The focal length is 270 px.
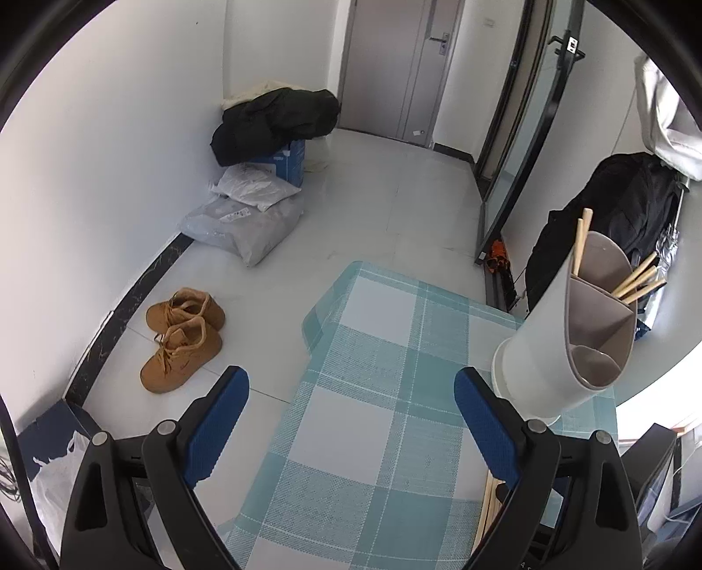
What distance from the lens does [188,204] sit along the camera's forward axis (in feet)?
2.76

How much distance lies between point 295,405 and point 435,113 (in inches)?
93.18

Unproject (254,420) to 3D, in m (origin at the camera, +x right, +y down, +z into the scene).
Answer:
(-0.232, 0.293, 0.580)

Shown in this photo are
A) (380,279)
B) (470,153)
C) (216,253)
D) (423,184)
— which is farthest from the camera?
(470,153)

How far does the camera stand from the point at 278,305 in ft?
2.62

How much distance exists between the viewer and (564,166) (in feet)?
2.00

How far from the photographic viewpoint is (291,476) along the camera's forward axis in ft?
0.58

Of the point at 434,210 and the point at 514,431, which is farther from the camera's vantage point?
the point at 434,210

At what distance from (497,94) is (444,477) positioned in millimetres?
2347

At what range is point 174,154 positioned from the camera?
66.7 centimetres

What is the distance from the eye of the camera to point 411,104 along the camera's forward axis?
176.4 cm

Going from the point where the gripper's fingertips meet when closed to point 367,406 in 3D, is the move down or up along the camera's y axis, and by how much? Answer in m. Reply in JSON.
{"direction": "down", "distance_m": 0.060}

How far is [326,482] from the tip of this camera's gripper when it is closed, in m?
0.12

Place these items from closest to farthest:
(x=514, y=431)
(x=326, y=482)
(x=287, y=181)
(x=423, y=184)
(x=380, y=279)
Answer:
(x=514, y=431), (x=326, y=482), (x=380, y=279), (x=287, y=181), (x=423, y=184)

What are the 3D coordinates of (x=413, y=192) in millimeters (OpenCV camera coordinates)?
(354, -592, 1397)

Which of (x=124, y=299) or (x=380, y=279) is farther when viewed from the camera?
(x=124, y=299)

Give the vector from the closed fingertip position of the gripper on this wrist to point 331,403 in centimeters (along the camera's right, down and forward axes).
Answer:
(-1.7, 5.6, 9.3)

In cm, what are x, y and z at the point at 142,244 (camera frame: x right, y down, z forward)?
(-67.2, -17.9, 67.4)

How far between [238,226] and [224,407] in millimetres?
862

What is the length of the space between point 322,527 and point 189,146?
1.06 meters

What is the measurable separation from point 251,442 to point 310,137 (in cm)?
98.9

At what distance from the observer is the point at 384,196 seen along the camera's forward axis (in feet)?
4.31

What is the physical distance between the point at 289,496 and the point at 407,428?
11.8 cm

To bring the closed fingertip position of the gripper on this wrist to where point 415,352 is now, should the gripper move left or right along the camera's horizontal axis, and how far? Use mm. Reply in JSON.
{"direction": "right", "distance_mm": 67}

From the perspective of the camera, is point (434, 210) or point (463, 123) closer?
point (434, 210)

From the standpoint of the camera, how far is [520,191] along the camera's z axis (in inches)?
29.30

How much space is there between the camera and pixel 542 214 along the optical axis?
0.76m
